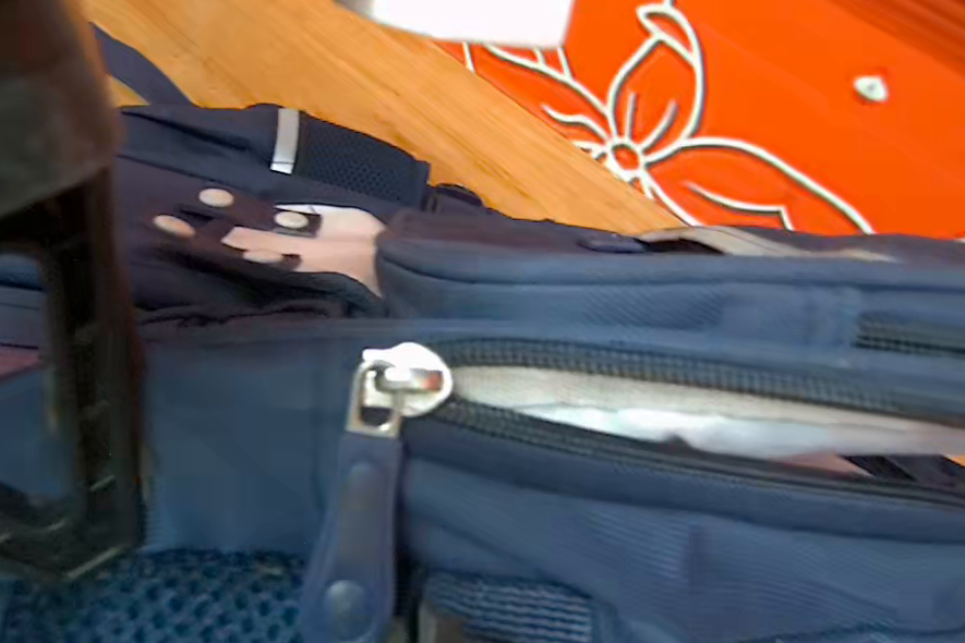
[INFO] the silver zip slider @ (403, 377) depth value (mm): 133
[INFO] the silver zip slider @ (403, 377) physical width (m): 0.018
